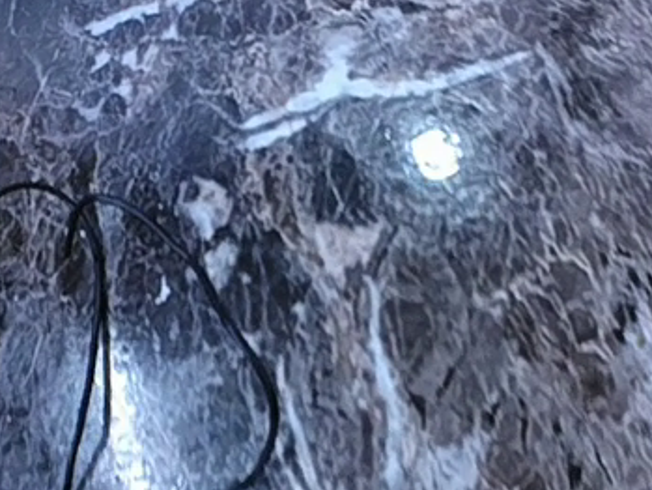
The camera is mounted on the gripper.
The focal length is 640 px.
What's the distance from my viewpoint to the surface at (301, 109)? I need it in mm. 151 mm, roughly.
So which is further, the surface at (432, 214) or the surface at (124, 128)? That would be the surface at (124, 128).
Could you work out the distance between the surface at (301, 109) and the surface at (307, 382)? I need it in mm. Roughly 64 mm in a straight line.
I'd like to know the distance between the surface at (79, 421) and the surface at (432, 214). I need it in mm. Around 97 mm.
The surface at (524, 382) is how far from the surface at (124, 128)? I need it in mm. About 119 mm, straight-line.
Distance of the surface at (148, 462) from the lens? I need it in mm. About 137 mm from the camera.
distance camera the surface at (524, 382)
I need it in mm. Approximately 120 mm.
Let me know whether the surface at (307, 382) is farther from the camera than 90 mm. yes
